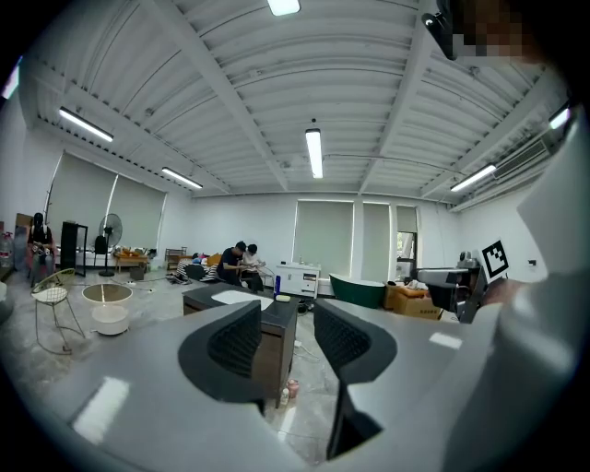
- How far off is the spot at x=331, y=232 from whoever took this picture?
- The spot at x=331, y=232 sits about 380.2 centimeters away.
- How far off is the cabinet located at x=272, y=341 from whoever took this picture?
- The cabinet located at x=272, y=341 sits about 67.7 centimeters away.
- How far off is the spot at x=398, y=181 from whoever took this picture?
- The spot at x=398, y=181 sits about 290.2 centimeters away.
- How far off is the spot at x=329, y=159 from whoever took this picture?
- The spot at x=329, y=159 sits about 255.7 centimeters away.
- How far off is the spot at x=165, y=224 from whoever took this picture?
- The spot at x=165, y=224 sits about 381.9 centimeters away.
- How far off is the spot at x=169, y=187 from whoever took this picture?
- The spot at x=169, y=187 sits about 374.7 centimeters away.
